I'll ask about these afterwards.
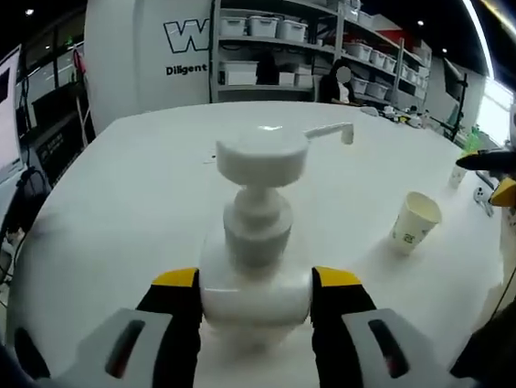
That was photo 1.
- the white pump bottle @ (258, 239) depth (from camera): 7 centimetres
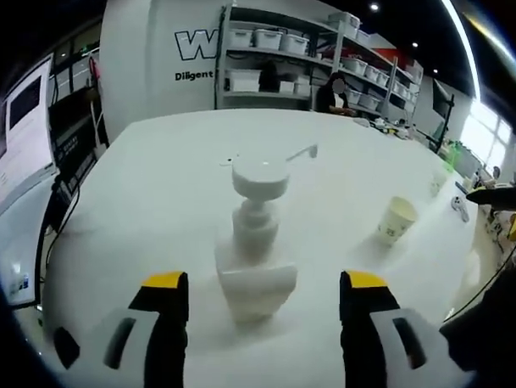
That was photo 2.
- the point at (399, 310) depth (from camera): 5 centimetres
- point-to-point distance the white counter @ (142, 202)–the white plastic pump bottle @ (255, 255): 33 centimetres
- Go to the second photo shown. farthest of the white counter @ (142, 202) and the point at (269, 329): the white counter @ (142, 202)
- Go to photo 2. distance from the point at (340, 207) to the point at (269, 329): 29 centimetres
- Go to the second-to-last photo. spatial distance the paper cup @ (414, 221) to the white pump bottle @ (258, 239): 25 centimetres
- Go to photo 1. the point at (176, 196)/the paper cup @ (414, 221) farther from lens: the point at (176, 196)
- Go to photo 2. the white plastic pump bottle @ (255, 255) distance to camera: 12 centimetres
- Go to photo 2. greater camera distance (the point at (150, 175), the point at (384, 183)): the point at (384, 183)
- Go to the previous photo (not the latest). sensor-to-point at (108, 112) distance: 168 centimetres
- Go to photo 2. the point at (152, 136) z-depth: 63 centimetres
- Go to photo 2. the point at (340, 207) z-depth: 37 centimetres
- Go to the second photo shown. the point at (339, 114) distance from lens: 197 centimetres
